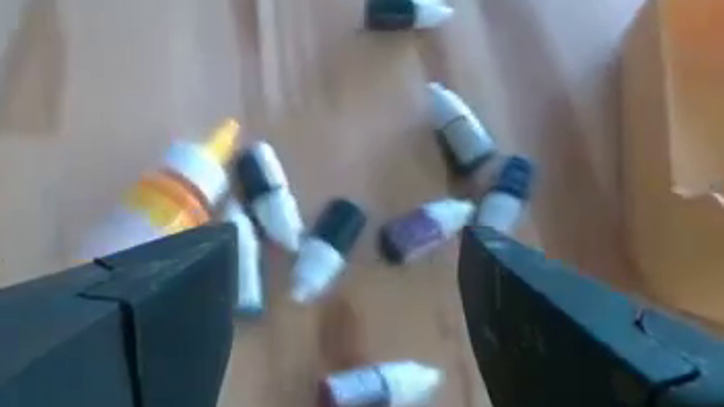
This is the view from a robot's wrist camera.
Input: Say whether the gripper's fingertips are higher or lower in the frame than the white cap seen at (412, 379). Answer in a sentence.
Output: In the frame, the gripper's fingertips appear higher than the white cap seen at (412, 379).
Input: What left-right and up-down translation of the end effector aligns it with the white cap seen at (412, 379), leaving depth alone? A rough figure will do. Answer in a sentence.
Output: Shift it 0.04 m to the right and 0.12 m down.
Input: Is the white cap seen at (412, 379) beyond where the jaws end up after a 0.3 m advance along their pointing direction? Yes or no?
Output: No.
